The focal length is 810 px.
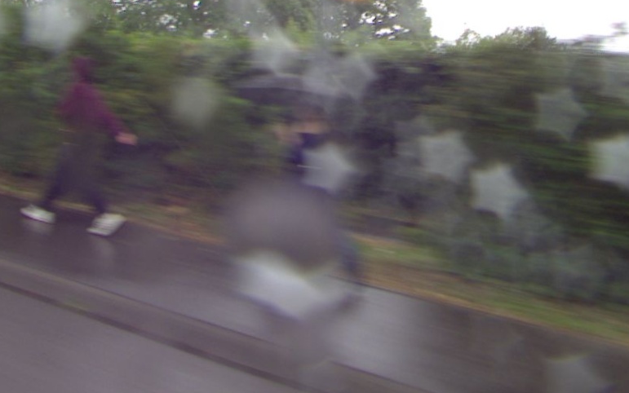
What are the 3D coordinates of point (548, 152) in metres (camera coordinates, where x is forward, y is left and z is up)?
(6.78, -1.95, 0.36)

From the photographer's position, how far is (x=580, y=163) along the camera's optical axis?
22.6ft

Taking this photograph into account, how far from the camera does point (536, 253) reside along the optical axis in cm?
701

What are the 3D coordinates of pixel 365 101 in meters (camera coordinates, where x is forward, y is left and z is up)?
(13.26, -0.83, 1.52)

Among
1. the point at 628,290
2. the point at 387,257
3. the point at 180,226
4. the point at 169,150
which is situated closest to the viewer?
the point at 628,290

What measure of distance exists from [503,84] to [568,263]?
62.6 inches

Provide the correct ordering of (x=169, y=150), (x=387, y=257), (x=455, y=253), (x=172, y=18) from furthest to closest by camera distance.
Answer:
(x=172, y=18) → (x=169, y=150) → (x=387, y=257) → (x=455, y=253)

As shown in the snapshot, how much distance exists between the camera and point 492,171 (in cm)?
706

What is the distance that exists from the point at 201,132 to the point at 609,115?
16.2 feet

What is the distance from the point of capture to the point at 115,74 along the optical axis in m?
9.33

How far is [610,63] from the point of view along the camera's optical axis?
22.1 feet

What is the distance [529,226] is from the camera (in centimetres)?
677

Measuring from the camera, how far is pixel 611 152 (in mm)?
6450

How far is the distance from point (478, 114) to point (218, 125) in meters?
2.94

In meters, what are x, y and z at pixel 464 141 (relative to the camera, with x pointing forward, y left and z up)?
(7.01, -1.30, 0.47)

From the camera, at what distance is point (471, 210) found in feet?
26.1

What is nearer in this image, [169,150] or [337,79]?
[169,150]

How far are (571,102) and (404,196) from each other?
6.08m

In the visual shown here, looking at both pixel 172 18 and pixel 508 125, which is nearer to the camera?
pixel 508 125

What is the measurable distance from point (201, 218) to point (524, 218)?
3349mm

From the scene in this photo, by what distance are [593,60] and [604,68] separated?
0.19 metres

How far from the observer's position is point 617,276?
6.70 meters

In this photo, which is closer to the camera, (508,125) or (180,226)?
(508,125)
